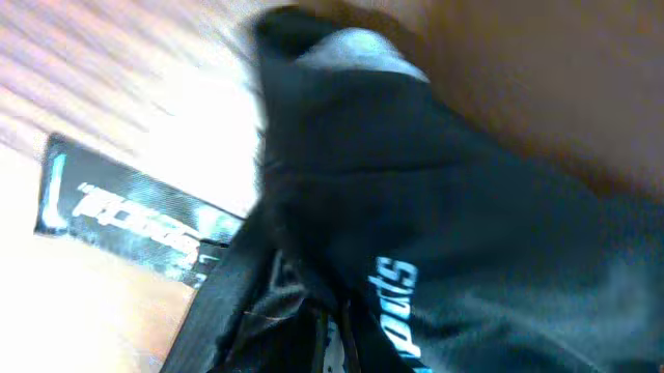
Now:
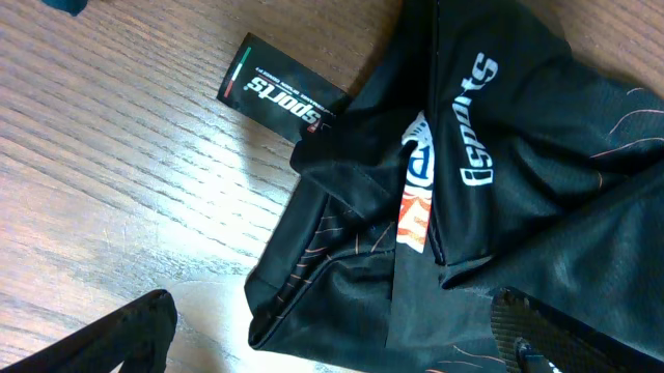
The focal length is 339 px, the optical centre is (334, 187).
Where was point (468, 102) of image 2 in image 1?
moved
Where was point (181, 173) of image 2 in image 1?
[62, 88]
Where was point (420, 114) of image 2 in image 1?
moved
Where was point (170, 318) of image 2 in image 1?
on the gripper
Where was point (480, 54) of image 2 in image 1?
moved
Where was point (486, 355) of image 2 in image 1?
out of view
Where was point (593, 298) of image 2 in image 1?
out of view
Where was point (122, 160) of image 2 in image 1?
out of view
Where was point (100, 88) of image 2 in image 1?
out of view
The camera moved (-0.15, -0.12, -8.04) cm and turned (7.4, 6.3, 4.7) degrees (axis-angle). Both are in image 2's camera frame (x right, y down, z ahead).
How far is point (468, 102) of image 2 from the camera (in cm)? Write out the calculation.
Match in image 1: it moved, so can't triangulate
Depth ≈ 13.9 cm
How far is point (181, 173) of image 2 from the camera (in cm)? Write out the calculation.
Match in image 1: (62, 88)
Lens distortion: small
With the camera's turn undone = (62, 88) rotated by (-7.4, -6.3, -4.7) degrees = (-3, 152)
Disparity in x = -3 - 181 = -184 px
Pixels from centre = -3 - 334 = -337 px
Depth = (focal length × move right - pixels from centre × move ahead) / disparity = (339 × (-0.15) - (-337) × (-8.04)) / (-184) = (-50.85 - 2709.48) / (-184) = -2760.33 / (-184) = 15.0 cm
